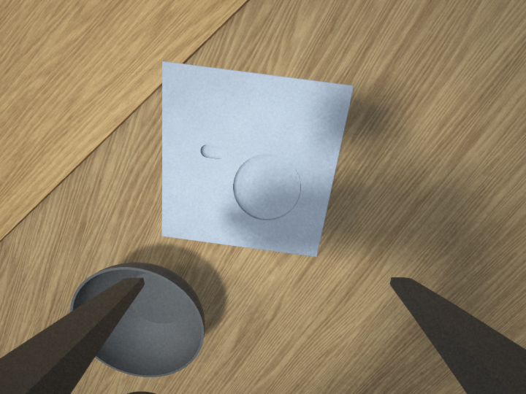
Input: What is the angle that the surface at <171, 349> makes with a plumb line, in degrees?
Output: 39
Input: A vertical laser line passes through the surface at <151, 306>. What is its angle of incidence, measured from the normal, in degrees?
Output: 0
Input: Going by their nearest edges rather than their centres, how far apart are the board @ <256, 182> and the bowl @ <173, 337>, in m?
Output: 0.025
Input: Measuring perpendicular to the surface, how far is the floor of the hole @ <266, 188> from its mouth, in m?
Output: 0.004
